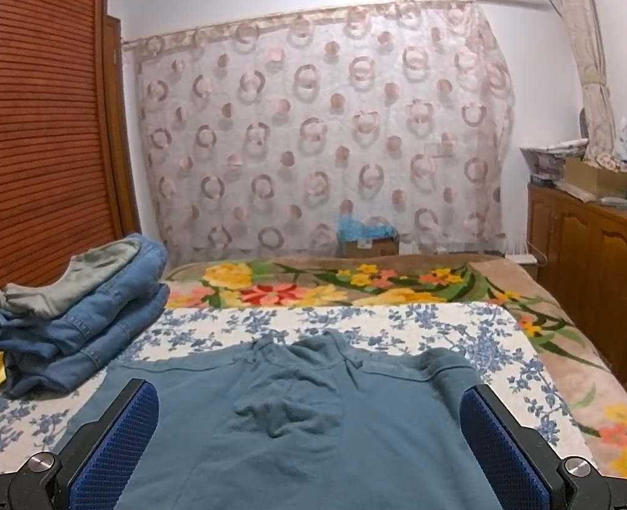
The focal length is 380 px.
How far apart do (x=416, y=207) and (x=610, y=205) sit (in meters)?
1.112

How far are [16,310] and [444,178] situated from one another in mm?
2091

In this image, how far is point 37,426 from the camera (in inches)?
11.80

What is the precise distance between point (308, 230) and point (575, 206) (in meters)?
1.496

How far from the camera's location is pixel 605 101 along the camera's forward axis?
1.454m

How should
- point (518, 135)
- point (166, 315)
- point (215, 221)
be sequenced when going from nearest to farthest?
point (166, 315) < point (518, 135) < point (215, 221)

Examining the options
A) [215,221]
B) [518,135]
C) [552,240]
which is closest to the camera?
[552,240]

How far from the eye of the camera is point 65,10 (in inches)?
36.79

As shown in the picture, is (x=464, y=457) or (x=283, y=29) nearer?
(x=464, y=457)

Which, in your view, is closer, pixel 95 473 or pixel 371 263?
pixel 95 473

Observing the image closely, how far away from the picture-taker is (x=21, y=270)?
0.855 meters

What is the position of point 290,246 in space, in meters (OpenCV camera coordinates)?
(-0.140, -0.055, 2.305)

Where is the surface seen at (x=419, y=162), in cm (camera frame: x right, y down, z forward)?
(60.1, -53.3, 207.0)

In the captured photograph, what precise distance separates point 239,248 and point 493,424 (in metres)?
2.323

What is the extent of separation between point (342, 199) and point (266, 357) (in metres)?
1.852

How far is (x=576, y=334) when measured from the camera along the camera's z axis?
83.3cm

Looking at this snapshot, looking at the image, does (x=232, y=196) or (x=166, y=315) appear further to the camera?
(x=232, y=196)

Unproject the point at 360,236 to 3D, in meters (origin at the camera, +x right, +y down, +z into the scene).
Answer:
(0.256, -0.104, 2.086)

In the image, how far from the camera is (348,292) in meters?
1.293

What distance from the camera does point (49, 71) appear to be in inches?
36.57

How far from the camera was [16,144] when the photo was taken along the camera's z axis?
32.64 inches

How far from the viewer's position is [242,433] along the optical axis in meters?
0.302

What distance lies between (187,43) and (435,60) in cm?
148.3
